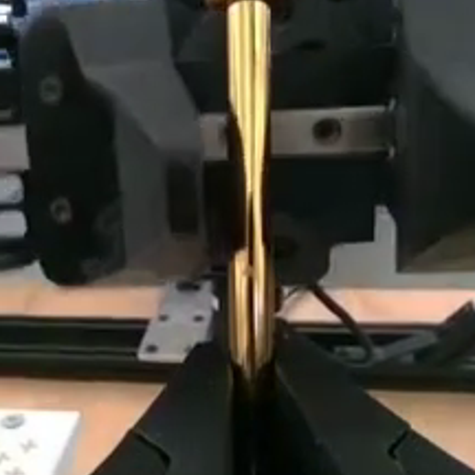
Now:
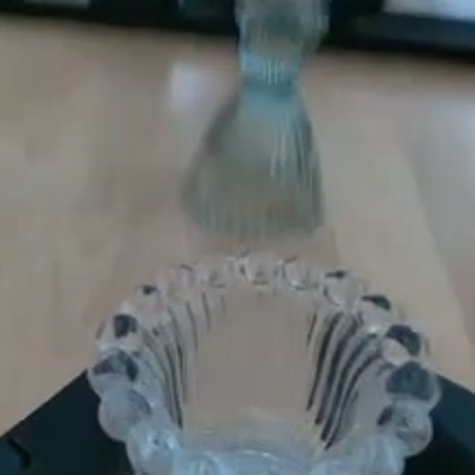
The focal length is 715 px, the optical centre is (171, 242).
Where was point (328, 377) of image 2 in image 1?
out of view
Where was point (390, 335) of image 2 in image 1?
moved
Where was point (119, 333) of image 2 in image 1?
moved
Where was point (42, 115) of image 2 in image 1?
out of view
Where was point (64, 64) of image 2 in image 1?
hidden
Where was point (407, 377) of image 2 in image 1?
on the gripper
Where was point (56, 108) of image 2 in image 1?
out of view
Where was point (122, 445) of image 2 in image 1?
on the gripper
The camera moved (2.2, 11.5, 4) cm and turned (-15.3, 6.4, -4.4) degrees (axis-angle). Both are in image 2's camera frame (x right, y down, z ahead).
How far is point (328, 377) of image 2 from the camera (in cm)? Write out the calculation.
In image 1: out of view, so can't triangulate
Depth by eye ≈ 9.4 cm
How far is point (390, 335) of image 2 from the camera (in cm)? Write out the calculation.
In image 1: it moved, so can't triangulate
Depth by eye ≈ 8.7 cm
